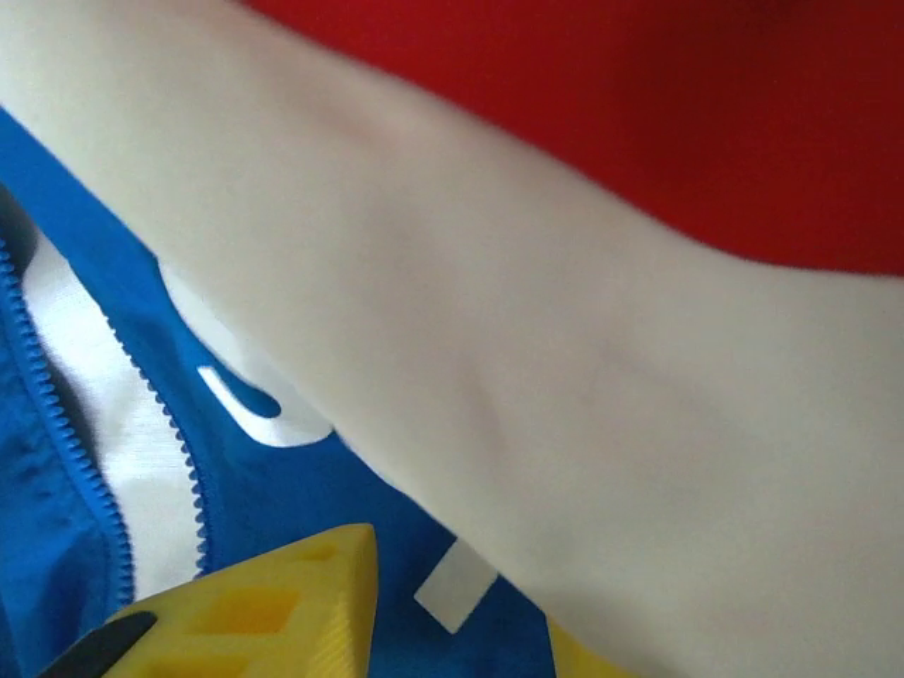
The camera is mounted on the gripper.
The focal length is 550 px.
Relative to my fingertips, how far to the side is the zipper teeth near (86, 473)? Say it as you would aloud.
Eleven centimetres to the left.

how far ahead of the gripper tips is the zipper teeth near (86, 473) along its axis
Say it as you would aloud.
Seven centimetres.

